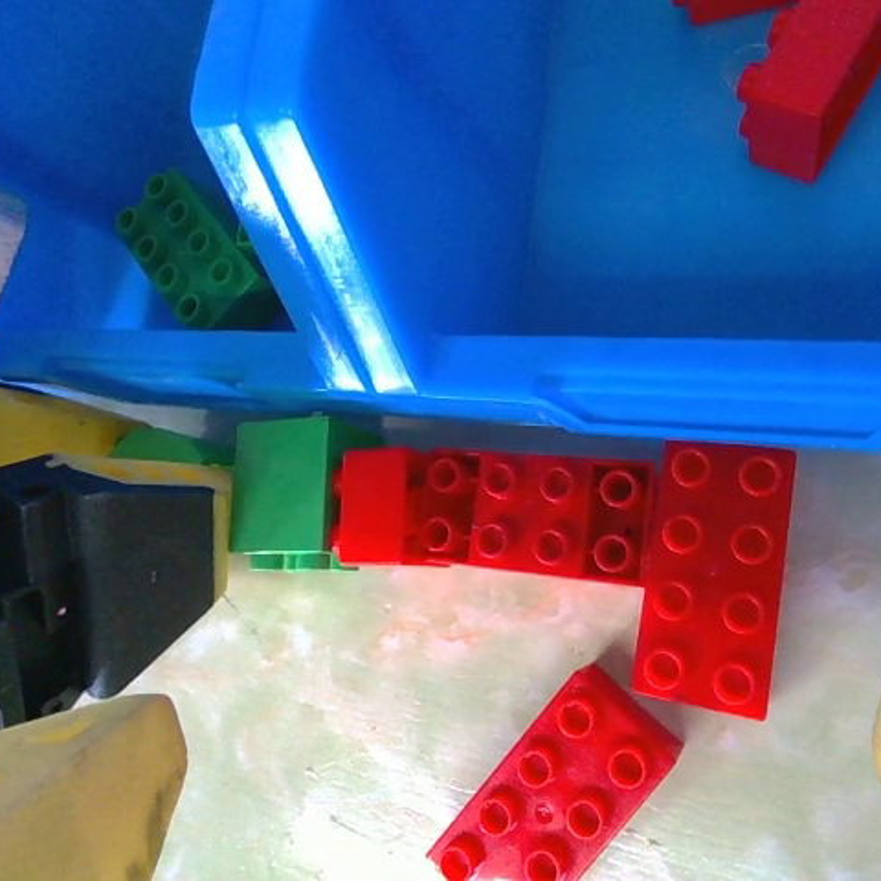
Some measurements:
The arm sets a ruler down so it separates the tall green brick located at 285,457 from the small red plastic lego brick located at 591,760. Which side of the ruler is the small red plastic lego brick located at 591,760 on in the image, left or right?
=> right
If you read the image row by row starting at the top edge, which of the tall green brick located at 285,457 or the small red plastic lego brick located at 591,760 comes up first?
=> the tall green brick
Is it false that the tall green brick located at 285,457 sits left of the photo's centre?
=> no
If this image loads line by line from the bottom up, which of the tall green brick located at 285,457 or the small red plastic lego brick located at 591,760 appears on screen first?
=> the small red plastic lego brick
